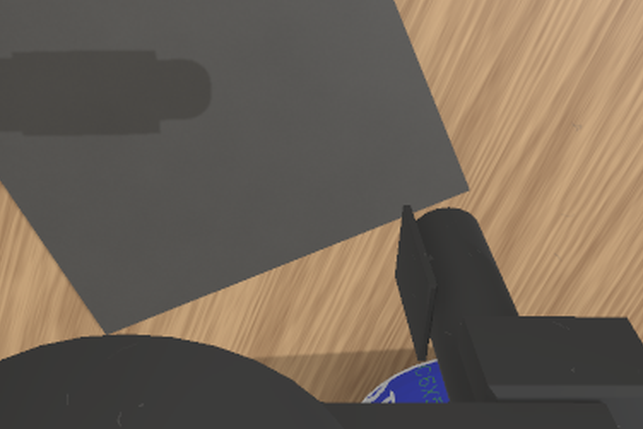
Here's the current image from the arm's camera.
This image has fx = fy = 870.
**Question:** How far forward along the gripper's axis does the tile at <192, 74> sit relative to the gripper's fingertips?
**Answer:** It's 6.2cm.

